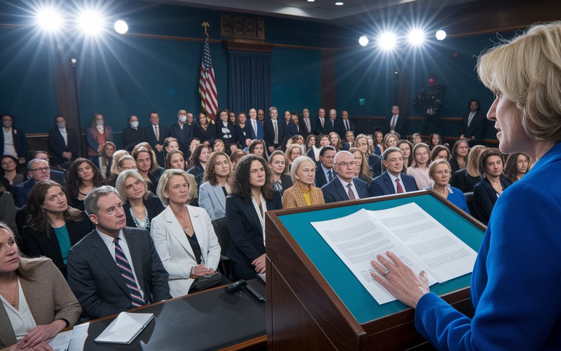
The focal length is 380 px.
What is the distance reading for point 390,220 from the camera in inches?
43.2

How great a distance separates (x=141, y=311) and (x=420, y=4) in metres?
8.59

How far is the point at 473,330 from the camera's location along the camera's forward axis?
663mm

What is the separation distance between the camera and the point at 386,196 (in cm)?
121

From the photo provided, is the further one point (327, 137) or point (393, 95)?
point (393, 95)

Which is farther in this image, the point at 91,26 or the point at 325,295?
the point at 91,26

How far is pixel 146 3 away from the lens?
8.35 m

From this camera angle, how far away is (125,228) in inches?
93.2

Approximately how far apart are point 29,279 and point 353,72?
10.8m

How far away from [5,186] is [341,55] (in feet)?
30.2

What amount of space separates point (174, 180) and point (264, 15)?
8.01 m

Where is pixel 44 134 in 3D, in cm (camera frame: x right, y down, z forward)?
(-469, -81, 775)

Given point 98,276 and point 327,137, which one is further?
point 327,137

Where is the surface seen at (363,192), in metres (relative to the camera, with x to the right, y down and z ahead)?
(0.86, 0.17, 3.91)

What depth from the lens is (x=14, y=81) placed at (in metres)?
7.45

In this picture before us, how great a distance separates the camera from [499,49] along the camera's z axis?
2.35ft

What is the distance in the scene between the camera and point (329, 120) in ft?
32.3

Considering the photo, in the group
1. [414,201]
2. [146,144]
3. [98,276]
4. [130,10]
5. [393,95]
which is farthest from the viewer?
[393,95]

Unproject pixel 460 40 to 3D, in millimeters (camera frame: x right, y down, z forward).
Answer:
(4209, -3155, 8677)

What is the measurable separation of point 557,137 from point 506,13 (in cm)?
875

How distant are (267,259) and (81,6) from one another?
8.44m

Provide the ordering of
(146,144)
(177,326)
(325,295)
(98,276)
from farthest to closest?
(146,144) > (98,276) > (177,326) > (325,295)

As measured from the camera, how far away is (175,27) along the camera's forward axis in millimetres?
8912
